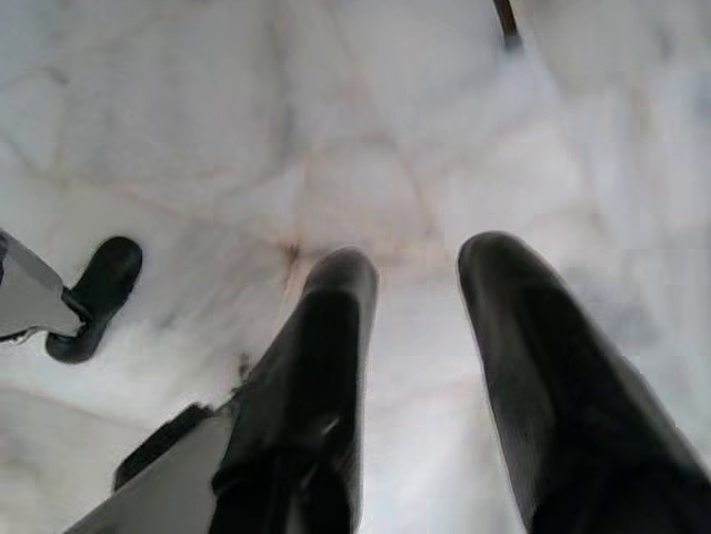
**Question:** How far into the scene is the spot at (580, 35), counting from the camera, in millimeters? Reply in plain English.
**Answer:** The camera sees the spot at (580, 35) at a depth of 794mm.

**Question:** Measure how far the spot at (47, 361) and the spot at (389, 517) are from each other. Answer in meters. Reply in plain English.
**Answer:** distance from the spot at (47, 361) to the spot at (389, 517) is roughly 0.546m

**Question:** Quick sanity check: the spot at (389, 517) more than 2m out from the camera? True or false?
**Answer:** False.

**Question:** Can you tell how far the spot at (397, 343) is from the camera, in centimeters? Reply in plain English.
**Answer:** Along the camera's viewing axis, the spot at (397, 343) is 67.7cm out.

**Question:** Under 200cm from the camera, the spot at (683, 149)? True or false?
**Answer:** True.

